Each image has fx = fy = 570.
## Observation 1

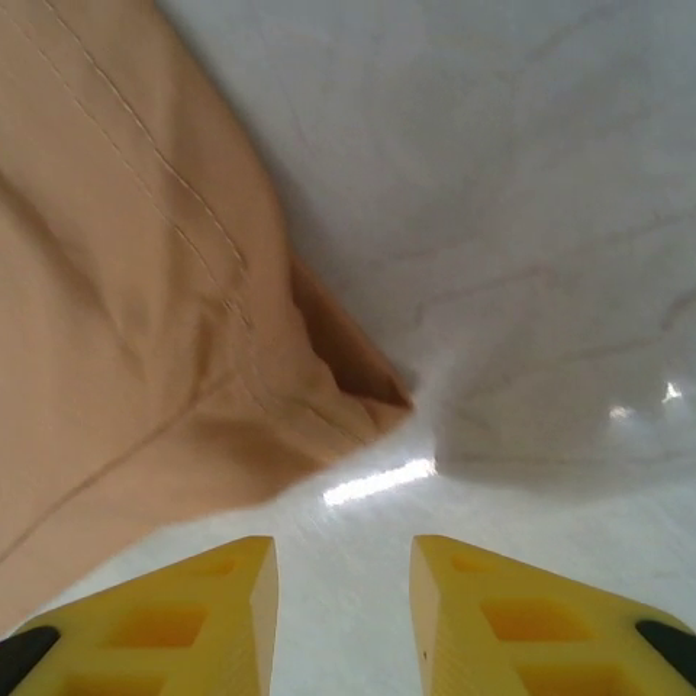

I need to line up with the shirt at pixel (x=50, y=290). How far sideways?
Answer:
left: 55 mm
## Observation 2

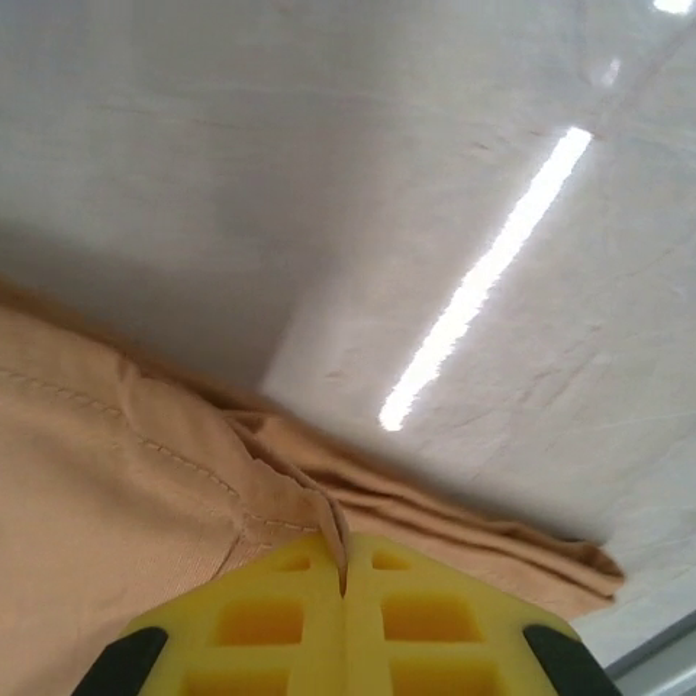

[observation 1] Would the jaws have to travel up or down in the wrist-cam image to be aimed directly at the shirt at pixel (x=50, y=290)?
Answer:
up
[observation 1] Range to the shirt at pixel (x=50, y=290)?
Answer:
~108 mm
